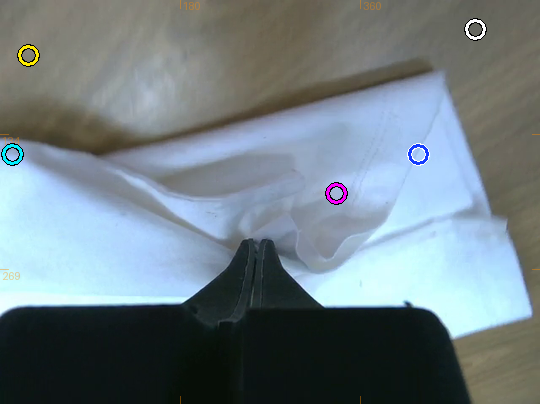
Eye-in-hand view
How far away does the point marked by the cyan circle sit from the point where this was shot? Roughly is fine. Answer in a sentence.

I'd say 0.15 meters.

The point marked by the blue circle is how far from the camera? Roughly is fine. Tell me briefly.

0.17 meters from the camera.

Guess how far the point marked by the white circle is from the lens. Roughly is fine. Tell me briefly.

Roughly 0.13 meters from the viewpoint.

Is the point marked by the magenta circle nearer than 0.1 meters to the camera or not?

No

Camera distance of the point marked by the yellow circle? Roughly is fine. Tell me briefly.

Maybe 0.14 meters.

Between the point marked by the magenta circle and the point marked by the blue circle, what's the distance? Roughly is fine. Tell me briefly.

Just about 0.05 meters.

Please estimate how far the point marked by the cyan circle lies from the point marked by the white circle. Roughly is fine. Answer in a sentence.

That's roughly 0.21 meters.

